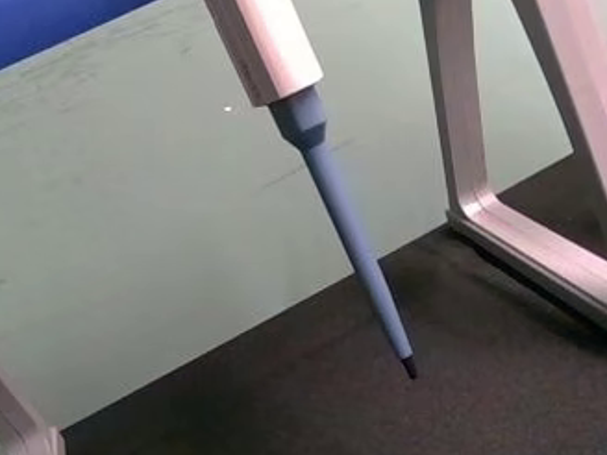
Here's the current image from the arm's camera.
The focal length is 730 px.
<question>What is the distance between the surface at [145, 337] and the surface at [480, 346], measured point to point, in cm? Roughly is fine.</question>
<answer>45 centimetres.</answer>
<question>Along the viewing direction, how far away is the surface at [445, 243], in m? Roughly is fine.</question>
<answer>0.43 metres.</answer>
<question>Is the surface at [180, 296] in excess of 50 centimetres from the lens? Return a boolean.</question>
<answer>True</answer>
